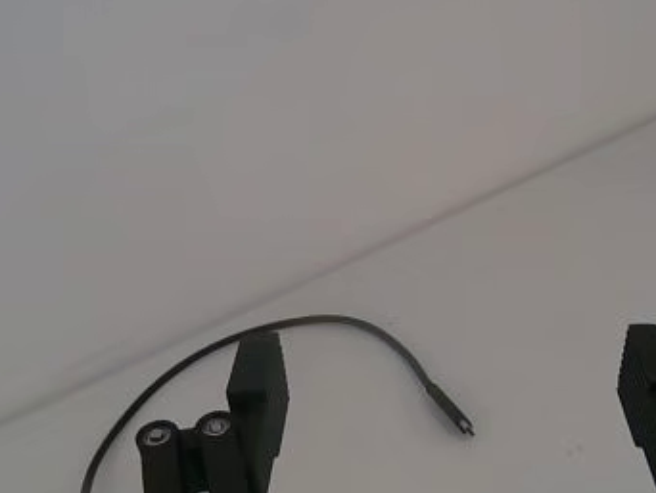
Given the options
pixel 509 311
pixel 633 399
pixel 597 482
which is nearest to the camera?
pixel 633 399

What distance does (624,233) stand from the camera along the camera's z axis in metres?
0.476

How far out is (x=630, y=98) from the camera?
66.6 centimetres

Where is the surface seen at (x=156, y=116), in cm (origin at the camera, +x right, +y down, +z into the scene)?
(-10.4, -7.9, 49.2)

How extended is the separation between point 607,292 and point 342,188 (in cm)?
21.9

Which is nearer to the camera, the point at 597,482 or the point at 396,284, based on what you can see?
the point at 597,482

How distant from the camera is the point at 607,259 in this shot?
453 millimetres

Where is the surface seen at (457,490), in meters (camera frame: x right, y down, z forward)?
(0.059, 0.111, 0.333)

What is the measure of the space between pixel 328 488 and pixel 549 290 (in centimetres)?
18.1

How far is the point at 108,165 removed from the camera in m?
0.487

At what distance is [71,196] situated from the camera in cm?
48.2

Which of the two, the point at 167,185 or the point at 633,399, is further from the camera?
the point at 167,185

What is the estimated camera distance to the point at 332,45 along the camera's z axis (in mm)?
532

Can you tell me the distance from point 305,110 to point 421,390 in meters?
0.225

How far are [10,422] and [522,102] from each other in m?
0.445

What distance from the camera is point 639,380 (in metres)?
0.151

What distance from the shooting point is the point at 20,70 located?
1.485ft

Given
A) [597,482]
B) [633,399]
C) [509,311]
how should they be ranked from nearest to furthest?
[633,399] → [597,482] → [509,311]

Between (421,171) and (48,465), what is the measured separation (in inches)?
13.02

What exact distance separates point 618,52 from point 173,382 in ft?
1.509

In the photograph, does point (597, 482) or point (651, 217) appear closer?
point (597, 482)

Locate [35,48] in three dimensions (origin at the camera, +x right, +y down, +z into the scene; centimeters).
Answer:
(-16.0, -10.8, 45.3)

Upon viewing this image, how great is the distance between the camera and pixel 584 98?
645mm
